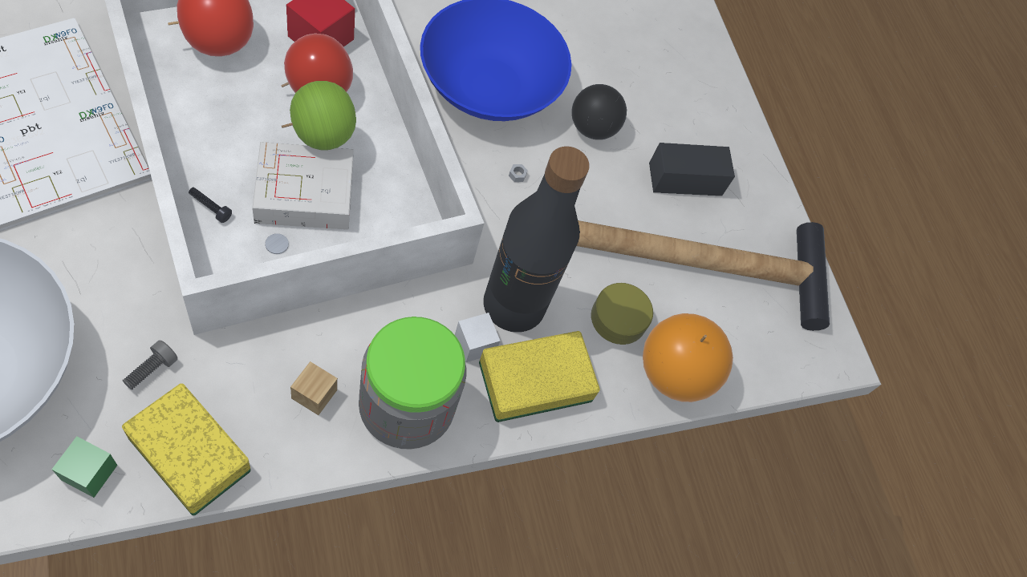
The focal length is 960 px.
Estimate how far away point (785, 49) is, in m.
2.401
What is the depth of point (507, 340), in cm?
88.2
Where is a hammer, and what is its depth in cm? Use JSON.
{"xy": [731, 261], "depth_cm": 93.7}
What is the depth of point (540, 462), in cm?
179.4
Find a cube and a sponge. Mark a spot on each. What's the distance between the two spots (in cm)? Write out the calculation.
Cube: pixel (321, 19), depth: about 95.2 cm
Sponge: pixel (538, 376), depth: about 84.0 cm
Offset in the image plane: about 40.5 cm
Depth offset = 95.2 - 84.0 = 11.2 cm
Straight-line distance = sqrt(offset in the image plane^2 + depth offset^2) = sqrt(40.5^2 + 11.2^2) = 42.0 cm
